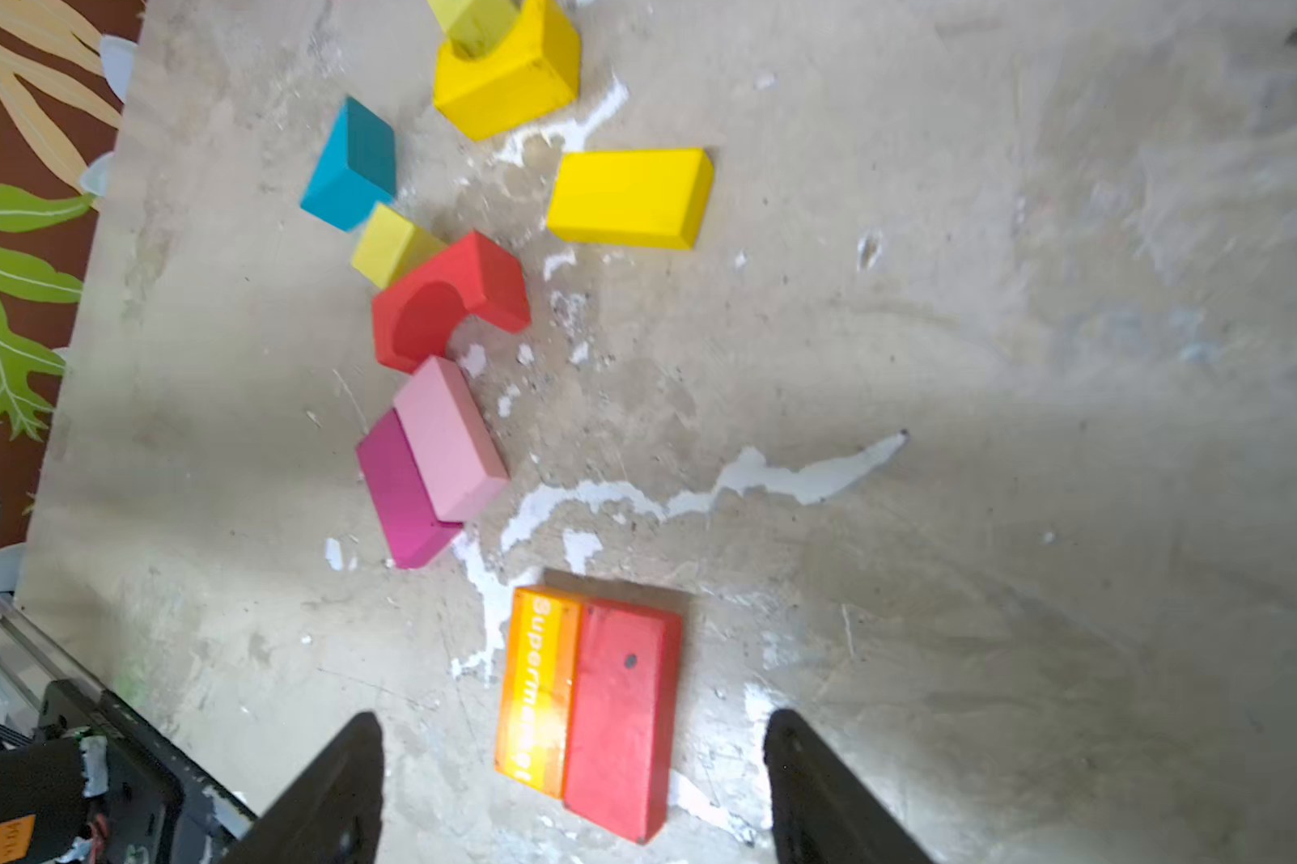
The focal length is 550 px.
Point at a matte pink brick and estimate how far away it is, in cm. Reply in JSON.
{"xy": [461, 467], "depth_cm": 21.5}
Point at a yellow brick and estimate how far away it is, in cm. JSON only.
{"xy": [629, 197], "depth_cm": 19.3}
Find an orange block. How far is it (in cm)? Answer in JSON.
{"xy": [548, 612], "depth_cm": 18.4}
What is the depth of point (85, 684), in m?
0.40
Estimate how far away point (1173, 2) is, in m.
0.13
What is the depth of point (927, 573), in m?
0.14
